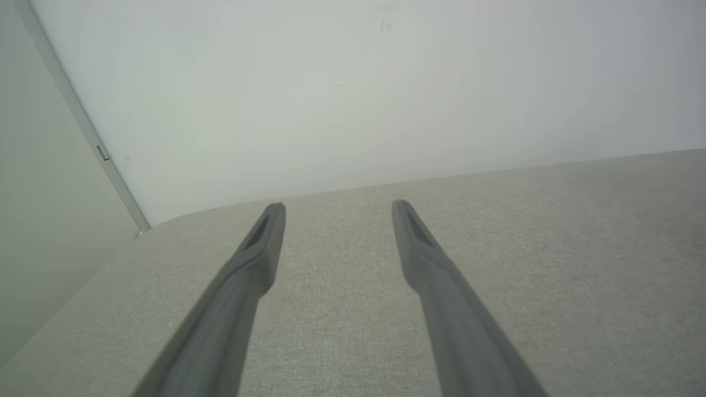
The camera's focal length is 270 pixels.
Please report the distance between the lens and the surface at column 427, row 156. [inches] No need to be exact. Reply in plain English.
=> In camera coordinates, the surface at column 427, row 156 has a depth of 24 inches.
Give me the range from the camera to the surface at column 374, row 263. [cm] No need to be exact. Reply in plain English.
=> The surface at column 374, row 263 sits 29 centimetres from the camera.
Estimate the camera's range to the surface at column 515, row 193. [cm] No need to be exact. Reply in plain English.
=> The estimated depth of the surface at column 515, row 193 from the camera is 37 centimetres.
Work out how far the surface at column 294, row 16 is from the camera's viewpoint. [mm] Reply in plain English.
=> The depth of the surface at column 294, row 16 is 500 millimetres.
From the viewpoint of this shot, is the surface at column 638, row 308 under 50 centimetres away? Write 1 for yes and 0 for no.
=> 1
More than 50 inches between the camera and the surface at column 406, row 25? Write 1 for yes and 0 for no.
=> 0
